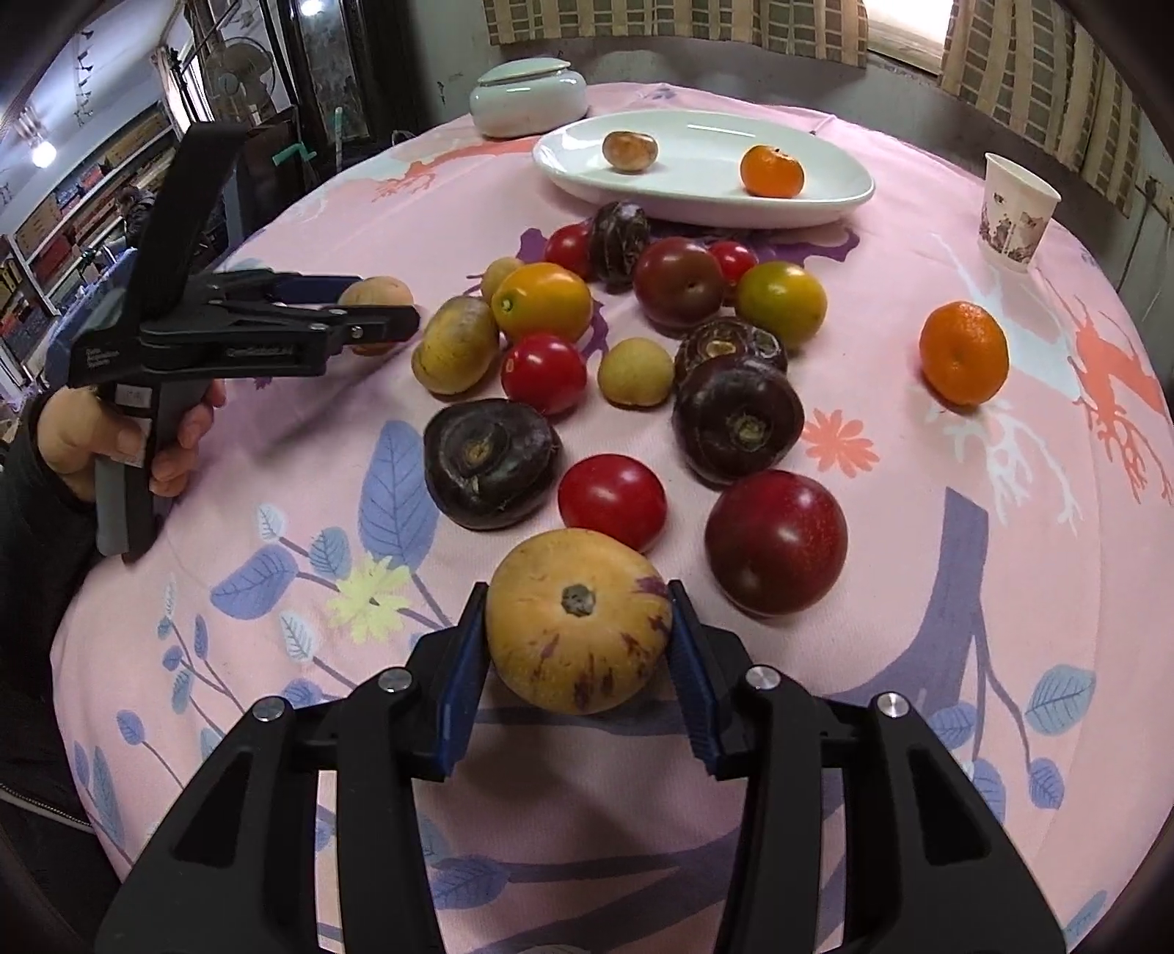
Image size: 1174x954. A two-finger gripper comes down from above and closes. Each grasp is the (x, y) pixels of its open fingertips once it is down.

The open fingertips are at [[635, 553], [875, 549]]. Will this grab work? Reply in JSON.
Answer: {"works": true}

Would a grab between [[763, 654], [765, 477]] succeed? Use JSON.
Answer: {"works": true}

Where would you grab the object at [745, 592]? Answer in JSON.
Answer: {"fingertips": [[680, 498], [846, 619]]}

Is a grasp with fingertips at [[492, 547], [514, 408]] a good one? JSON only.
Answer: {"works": false, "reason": "blocked"}

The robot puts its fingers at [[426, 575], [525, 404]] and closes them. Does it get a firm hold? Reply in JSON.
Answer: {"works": false, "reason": "blocked"}

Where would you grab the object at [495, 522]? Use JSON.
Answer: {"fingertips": [[401, 512], [590, 423]]}

